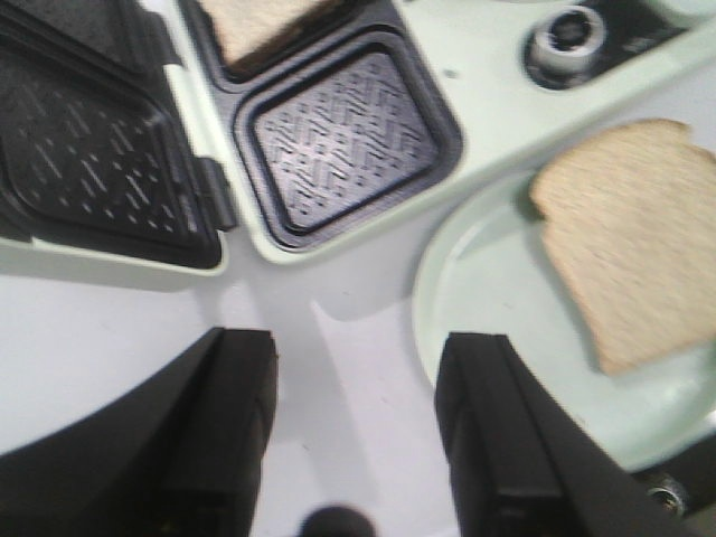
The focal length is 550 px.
what's the real distance pixel 199,258 to pixel 426,138
151 mm.
Would pixel 556,389 be farther from the viewpoint than pixel 266,307? Return a boolean.
False
Please report the distance between the lens and pixel 199,258.
303 mm.
How far back from the lens is pixel 432,44?
344 mm.
